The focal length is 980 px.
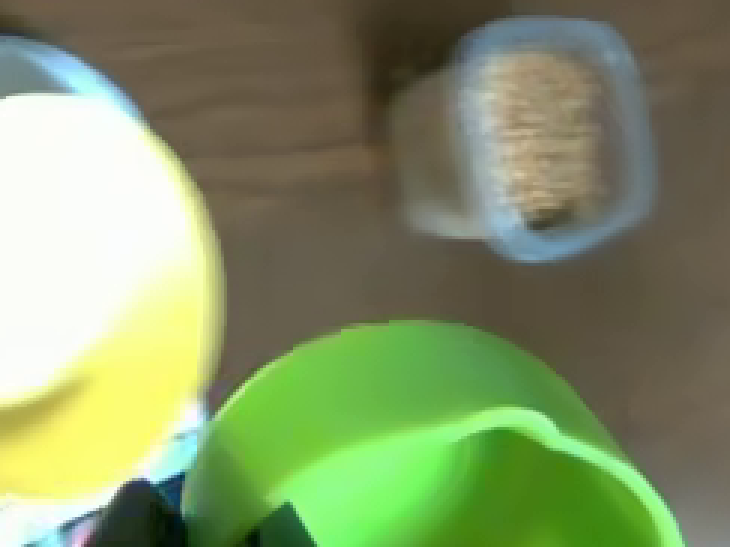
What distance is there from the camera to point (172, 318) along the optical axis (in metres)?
0.319

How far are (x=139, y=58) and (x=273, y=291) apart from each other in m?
0.124

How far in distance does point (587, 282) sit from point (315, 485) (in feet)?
1.993

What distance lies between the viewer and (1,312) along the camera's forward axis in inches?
11.89

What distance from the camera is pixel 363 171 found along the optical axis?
1.670 feet

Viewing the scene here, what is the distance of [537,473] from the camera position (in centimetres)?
10.0

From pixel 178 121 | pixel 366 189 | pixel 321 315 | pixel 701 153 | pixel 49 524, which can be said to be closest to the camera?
pixel 49 524

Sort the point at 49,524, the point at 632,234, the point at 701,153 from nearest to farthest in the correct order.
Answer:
the point at 49,524 → the point at 632,234 → the point at 701,153

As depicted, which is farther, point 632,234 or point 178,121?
point 632,234

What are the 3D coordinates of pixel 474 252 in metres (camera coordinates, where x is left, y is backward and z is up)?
(-0.060, -0.577, 0.013)

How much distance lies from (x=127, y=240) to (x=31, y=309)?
3.9 centimetres

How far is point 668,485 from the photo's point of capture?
2.382ft

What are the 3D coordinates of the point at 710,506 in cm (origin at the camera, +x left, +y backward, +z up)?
(-24.5, -77.0, -16.7)

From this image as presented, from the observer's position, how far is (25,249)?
1.008 ft

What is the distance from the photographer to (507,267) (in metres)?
0.603

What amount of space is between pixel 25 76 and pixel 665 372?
551 millimetres

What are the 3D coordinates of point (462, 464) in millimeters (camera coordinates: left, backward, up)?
(-9, -102, -19)

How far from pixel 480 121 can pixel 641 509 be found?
15.13 inches

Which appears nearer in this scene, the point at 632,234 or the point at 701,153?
the point at 632,234

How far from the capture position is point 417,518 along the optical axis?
0.103 meters

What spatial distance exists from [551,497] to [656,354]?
658 mm

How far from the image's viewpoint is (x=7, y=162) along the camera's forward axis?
292 mm

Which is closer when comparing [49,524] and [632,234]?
[49,524]
